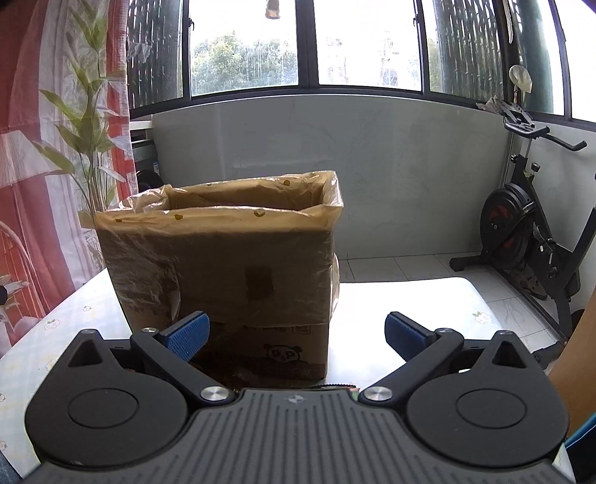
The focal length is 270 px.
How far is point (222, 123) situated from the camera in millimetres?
1373

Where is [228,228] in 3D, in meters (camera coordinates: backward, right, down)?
(-0.253, -0.062, -0.016)

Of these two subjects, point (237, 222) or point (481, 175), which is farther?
point (481, 175)

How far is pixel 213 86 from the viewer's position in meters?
1.409

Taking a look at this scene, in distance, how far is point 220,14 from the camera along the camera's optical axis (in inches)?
47.04

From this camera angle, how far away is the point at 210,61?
1.340 meters

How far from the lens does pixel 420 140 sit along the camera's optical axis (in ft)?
4.613

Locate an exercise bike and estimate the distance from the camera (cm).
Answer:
(522, 238), 111.2 cm

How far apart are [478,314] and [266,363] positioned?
1.253 ft

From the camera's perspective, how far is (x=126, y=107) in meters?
0.719

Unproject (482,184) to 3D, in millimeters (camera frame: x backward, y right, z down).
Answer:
(-1496, 1220, -406)

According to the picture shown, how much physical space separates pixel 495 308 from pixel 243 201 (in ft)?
4.465

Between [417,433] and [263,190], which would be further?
[263,190]

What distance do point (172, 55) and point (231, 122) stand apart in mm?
694

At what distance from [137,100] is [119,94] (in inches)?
39.88

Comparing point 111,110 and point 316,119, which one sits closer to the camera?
point 111,110

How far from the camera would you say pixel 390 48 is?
130.8 cm

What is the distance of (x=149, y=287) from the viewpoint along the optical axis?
0.305 m
